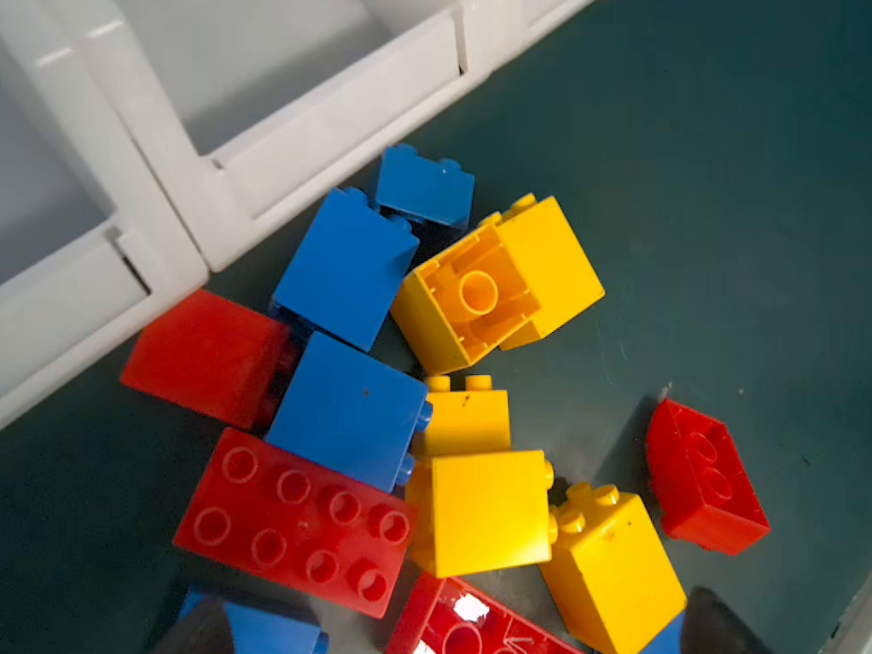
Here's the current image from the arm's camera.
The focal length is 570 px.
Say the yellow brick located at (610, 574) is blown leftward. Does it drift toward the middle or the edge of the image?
The middle
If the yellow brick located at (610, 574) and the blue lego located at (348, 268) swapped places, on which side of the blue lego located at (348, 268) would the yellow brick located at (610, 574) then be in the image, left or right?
Left
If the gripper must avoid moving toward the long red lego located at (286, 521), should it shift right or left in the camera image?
Right
